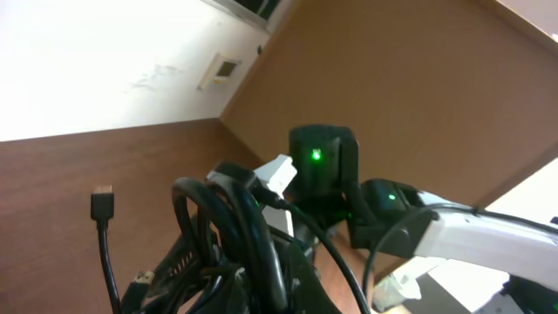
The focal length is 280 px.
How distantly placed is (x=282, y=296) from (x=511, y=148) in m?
0.940

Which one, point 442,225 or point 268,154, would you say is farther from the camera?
point 268,154

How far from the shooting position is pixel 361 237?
0.287 metres

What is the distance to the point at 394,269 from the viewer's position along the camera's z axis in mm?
956

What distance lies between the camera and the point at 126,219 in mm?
529

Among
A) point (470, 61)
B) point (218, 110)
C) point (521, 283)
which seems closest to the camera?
point (521, 283)

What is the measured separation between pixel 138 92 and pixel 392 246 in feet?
2.079

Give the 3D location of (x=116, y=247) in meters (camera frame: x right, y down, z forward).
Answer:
(-0.277, 0.152, 0.477)

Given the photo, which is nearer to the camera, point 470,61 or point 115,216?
point 115,216

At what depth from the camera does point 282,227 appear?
257mm

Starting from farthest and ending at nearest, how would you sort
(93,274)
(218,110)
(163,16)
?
(218,110) > (163,16) > (93,274)

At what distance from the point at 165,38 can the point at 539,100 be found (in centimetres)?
93.2

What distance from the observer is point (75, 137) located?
0.599m

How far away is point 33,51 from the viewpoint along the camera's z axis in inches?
16.95

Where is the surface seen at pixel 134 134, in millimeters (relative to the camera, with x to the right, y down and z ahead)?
(-373, -59, 726)

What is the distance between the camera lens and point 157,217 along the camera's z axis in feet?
1.891

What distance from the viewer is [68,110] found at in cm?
55.0

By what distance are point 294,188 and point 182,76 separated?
0.578m

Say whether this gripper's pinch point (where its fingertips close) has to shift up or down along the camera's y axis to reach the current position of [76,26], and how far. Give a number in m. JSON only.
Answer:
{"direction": "up", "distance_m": 0.245}

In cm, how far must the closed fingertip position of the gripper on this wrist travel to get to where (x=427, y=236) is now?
25.0

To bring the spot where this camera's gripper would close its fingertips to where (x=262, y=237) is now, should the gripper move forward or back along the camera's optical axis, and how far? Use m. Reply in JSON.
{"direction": "back", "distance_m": 0.018}

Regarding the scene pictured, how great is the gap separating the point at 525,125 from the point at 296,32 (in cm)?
70.8

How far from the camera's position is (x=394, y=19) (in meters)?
0.814

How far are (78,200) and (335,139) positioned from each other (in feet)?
1.565

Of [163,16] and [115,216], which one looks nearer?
[115,216]

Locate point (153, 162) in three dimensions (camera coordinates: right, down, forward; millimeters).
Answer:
(-310, 12, 691)

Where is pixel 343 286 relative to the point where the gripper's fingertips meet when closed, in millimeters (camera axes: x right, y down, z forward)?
(182, 328, 695)
